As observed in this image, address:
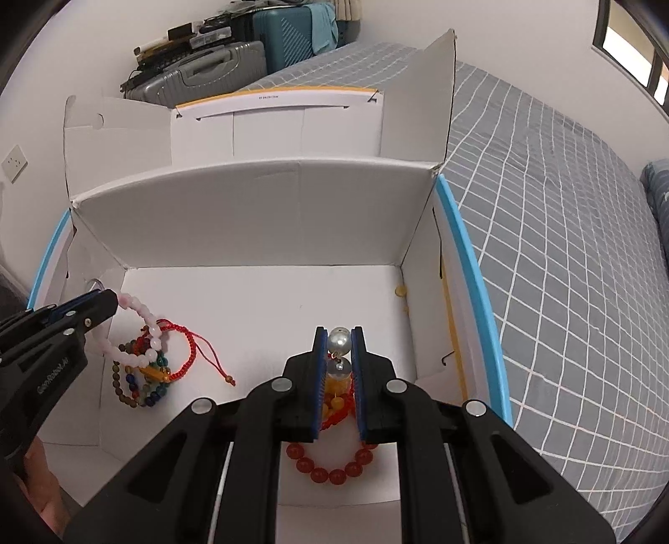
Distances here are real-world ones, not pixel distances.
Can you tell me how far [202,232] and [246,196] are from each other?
0.064 metres

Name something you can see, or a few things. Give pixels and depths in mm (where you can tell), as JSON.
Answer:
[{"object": "silver pearl earring", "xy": [339, 340], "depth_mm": 116}, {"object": "grey checked bedspread", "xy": [565, 272]}, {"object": "red cord bracelet", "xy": [188, 352]}]

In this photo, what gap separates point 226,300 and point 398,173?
188 millimetres

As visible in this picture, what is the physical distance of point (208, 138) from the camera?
0.326 meters

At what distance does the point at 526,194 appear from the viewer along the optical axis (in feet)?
1.184

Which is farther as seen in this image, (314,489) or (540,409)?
(540,409)

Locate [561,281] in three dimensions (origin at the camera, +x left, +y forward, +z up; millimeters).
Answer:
(-303, 259, -13)

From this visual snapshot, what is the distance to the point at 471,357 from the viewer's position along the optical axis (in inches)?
4.47

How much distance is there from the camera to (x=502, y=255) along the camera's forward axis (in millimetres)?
275

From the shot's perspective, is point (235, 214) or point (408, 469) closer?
point (408, 469)

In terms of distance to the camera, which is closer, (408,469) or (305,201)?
(408,469)

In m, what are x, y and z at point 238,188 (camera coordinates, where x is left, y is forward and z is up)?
(0.073, 0.165, 0.060)

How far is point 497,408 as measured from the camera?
0.287ft

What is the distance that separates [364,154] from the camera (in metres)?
0.358

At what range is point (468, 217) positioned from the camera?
1.000 feet

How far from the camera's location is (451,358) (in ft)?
0.452

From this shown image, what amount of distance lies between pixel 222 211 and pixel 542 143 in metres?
0.803

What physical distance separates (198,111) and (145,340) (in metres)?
0.344
